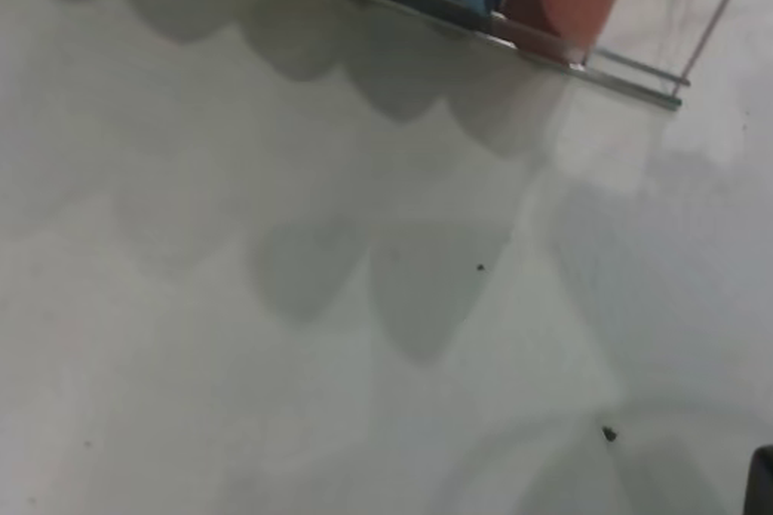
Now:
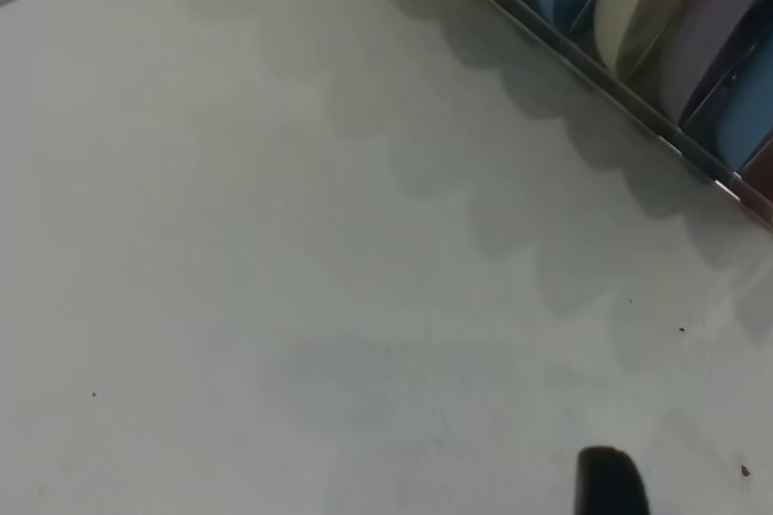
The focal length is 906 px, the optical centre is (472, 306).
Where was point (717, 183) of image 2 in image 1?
[479, 34]
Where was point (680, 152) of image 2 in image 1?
[415, 10]
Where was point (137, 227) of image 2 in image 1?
out of view
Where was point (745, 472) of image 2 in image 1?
[615, 427]
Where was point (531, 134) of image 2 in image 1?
[198, 65]
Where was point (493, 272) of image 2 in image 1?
[187, 298]
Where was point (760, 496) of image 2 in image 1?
[643, 450]
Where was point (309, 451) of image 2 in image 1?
out of view
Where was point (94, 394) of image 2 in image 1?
out of view
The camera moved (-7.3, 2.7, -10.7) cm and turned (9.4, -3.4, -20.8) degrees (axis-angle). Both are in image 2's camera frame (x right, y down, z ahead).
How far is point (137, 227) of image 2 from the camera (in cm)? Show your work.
Same point in image 1: out of view, so can't triangulate
Depth ≈ 30.6 cm
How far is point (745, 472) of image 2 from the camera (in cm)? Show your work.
Same point in image 1: (615, 427)
Lens distortion: small
With the camera's turn undone = (615, 427) rotated by (-9.4, 3.4, 20.8) degrees = (594, 638)
Disparity in y = 638 - 472 = 166 px
Pixels from centre = 638 - 306 = 332 px
Depth = (focal length × move down - pixels from centre × move ahead) / disparity = (906 × 2.7 - 332 × (-10.7)) / 166 = (2446.2 - (-3552.4)) / 166 = 5998.6 / 166 = 36.1 cm
